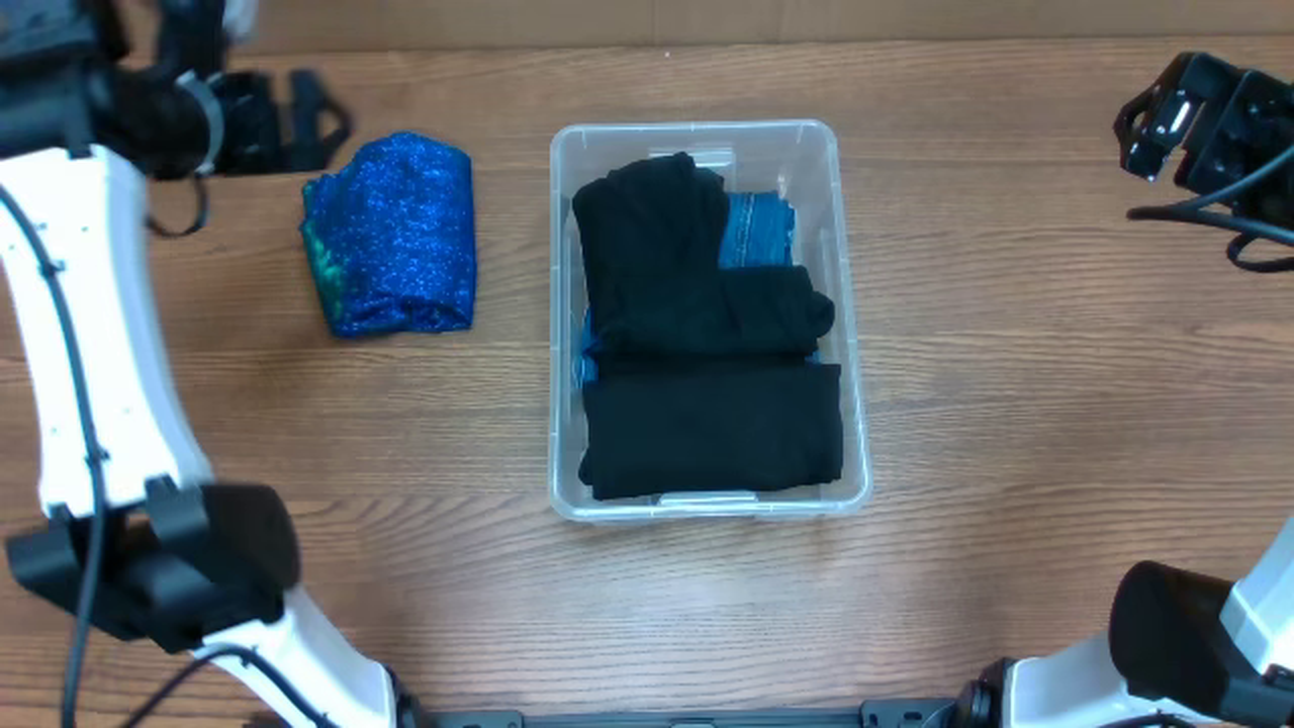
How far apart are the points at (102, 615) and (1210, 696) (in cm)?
51.9
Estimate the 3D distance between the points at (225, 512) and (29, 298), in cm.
13.8
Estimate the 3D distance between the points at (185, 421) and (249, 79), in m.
0.256
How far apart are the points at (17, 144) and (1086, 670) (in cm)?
66.3
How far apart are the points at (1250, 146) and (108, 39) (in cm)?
63.4
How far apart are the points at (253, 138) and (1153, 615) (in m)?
0.608
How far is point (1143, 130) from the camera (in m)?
0.508
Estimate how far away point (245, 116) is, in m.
0.615
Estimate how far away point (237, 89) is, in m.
0.612
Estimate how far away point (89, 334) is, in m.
0.437
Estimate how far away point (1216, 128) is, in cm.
48.3
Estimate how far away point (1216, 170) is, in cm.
49.0
